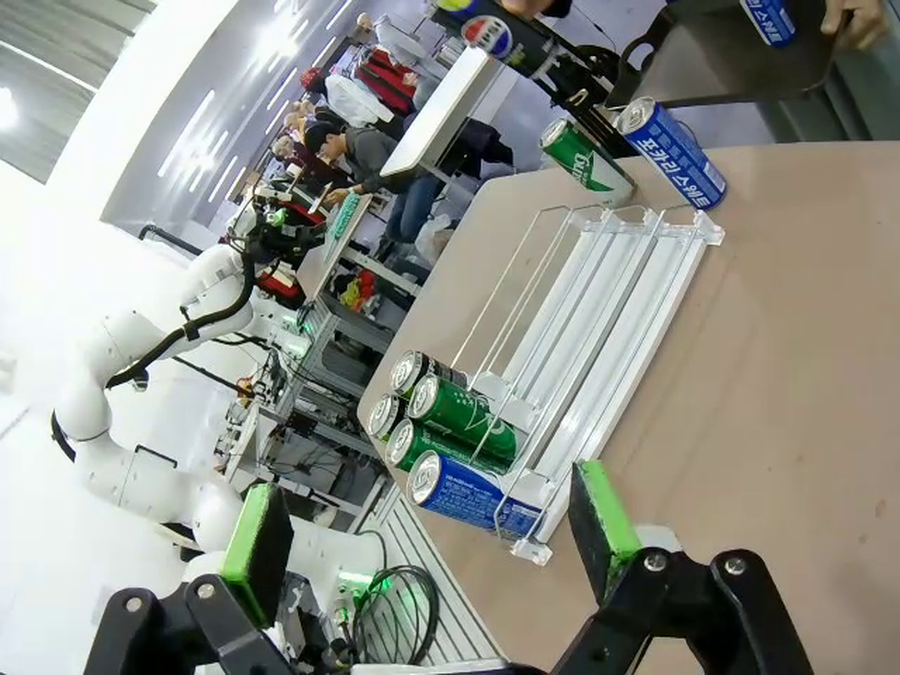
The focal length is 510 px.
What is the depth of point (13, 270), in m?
2.924
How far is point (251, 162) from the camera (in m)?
4.345
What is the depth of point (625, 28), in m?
2.557
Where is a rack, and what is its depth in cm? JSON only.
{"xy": [560, 383], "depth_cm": 56.8}
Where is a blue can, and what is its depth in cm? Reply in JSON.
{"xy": [644, 123], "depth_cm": 42.6}
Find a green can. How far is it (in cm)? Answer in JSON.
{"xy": [447, 408], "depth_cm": 50.6}
